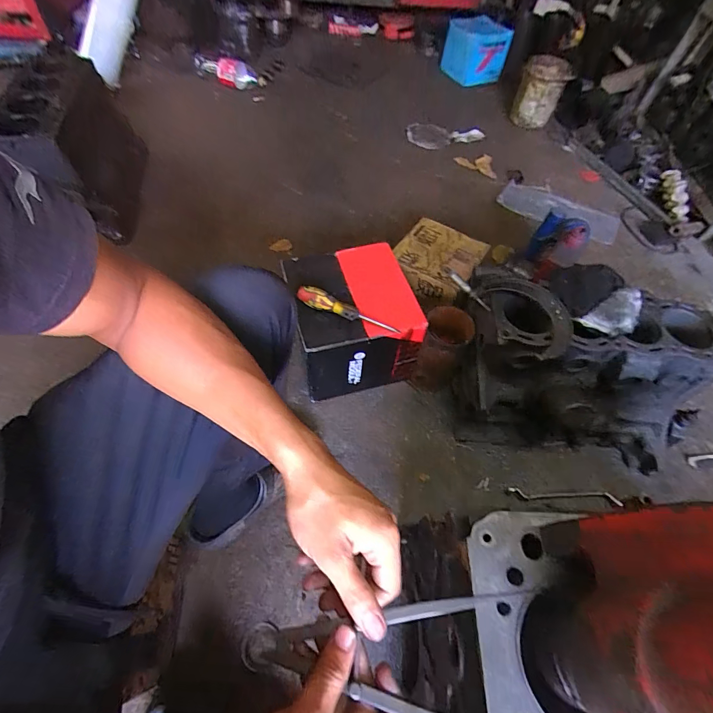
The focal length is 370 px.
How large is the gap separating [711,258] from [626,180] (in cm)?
36.9

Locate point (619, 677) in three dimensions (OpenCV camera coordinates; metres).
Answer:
(0.140, 0.171, 0.197)

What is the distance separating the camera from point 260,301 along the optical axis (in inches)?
15.75

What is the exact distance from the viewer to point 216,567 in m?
0.639

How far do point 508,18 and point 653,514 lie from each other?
206.6 cm

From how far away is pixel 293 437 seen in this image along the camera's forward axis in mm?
289

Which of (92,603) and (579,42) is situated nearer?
(92,603)

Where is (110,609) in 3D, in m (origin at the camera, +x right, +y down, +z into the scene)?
(-0.217, 0.224, 0.328)

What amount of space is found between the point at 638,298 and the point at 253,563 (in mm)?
816

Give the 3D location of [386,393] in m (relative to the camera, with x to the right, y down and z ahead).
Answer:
(0.068, 0.082, 0.830)

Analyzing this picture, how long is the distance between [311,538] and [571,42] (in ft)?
7.438

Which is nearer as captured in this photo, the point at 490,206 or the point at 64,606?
the point at 64,606

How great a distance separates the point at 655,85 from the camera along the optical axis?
1.305 metres

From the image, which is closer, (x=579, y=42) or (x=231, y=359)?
(x=231, y=359)

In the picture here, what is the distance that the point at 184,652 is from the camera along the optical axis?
0.563m

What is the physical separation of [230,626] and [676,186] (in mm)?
1605

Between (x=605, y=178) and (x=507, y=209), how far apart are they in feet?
1.311

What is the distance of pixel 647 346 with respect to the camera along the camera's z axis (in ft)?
2.005

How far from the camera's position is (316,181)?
48.25 inches

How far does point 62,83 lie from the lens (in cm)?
100.4

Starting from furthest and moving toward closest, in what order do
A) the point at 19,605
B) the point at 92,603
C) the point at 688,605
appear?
1. the point at 92,603
2. the point at 19,605
3. the point at 688,605

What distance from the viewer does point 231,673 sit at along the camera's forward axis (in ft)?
1.809

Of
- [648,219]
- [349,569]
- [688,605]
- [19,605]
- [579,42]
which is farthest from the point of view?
[579,42]
